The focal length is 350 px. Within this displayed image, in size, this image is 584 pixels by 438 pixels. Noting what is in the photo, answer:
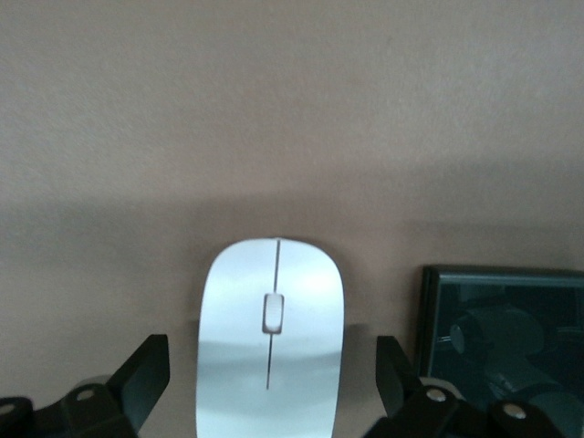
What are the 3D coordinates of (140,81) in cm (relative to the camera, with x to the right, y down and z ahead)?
(-6.3, -5.7, 14.3)

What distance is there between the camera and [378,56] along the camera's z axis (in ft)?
0.468

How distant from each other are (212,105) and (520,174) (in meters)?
0.134

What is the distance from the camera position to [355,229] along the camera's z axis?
15.3 cm

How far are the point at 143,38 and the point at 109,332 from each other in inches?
4.99

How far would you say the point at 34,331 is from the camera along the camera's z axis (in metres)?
0.158

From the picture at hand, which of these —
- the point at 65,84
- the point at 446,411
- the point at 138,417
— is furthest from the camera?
the point at 65,84

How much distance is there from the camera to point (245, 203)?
15.1 centimetres

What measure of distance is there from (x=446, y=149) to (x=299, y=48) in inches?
2.90

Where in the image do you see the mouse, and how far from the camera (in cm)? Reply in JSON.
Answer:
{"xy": [270, 343], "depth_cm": 13.4}

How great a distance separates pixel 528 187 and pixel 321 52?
0.345ft

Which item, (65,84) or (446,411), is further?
(65,84)

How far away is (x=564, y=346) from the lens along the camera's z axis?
14.8 centimetres

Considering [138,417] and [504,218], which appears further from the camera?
[504,218]

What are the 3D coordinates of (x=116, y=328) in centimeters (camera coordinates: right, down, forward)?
(-8.0, 4.8, 15.8)

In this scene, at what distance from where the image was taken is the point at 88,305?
0.513 ft

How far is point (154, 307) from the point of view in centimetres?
15.7

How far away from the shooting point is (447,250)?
0.155 metres
